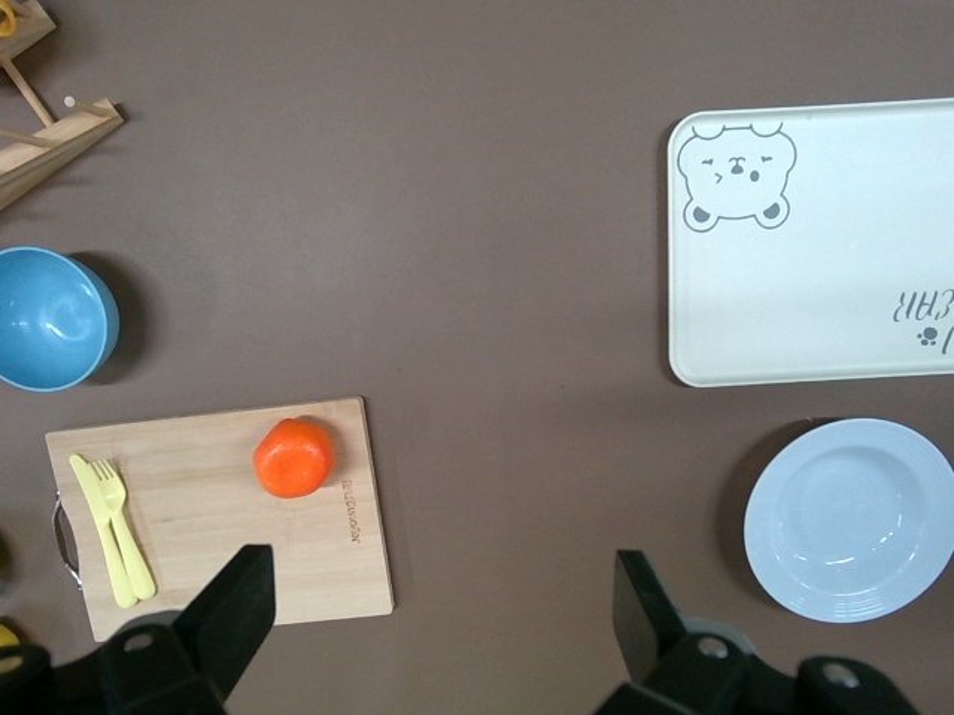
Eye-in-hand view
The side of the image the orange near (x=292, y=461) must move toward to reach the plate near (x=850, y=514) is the right.
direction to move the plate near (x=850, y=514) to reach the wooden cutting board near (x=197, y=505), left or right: left
